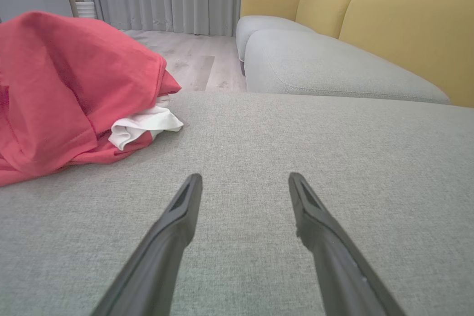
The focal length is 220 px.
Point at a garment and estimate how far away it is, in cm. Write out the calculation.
Location: (58, 89)
Edges: (41, 12), (74, 164)
Size in the image = sqrt((74 - 41)^2 + (164 - 12)^2) = 156 px
Real size: about 12.8 cm
Depth = focal length * real size / size in the image = 220 * 12.8 / 156 = 18.1 cm
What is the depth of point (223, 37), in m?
3.286
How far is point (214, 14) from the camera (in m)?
3.234
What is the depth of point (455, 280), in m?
0.144
